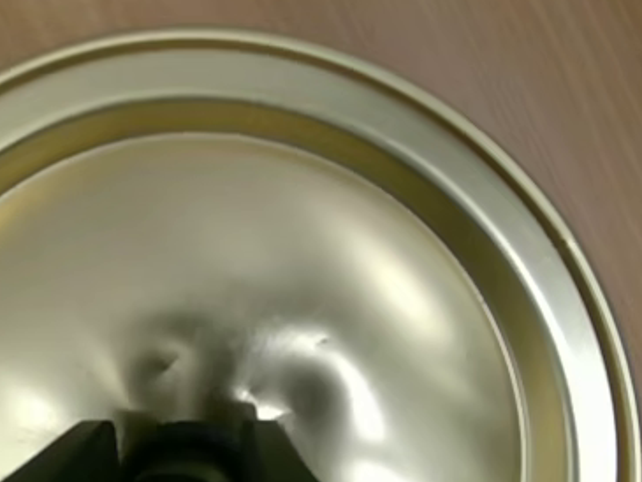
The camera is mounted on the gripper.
Query: What's the camera's distance to the spot at <539, 76>?
Result: Estimated at 29.2 cm.
Query: If you measured straight from the spot at <565, 171> to the spot at <539, 76> with a ruler, what would you get?
Result: I'd say 4.0 cm.
Query: Less than 60 cm from the camera: is that where the spot at <634, 254> is? Reply YES or NO.
Result: YES
Query: Which one is deeper in the image, the spot at <565, 171> or the spot at <60, 43>?
Result: It would be the spot at <565, 171>.
Query: Estimate the true distance between the spot at <421, 69> and the spot at <240, 21>.
Result: That's roughly 7.3 cm.
Query: So how far away from us is the spot at <240, 21> in this picture?
Result: About 25.5 cm.
